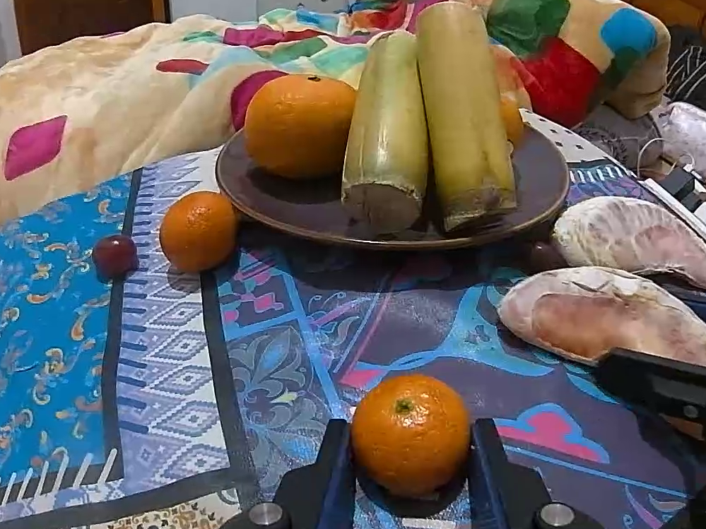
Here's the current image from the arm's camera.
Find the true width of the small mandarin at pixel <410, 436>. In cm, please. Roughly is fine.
It's about 3 cm across.
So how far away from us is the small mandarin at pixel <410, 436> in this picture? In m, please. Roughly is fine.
0.10 m, roughly.
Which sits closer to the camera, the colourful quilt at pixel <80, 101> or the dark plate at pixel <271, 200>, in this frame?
Going with the dark plate.
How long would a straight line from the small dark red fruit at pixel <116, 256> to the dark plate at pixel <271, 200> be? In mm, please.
Close to 83 mm.
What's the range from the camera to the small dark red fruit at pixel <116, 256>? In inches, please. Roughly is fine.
The small dark red fruit at pixel <116, 256> sits about 7 in away.
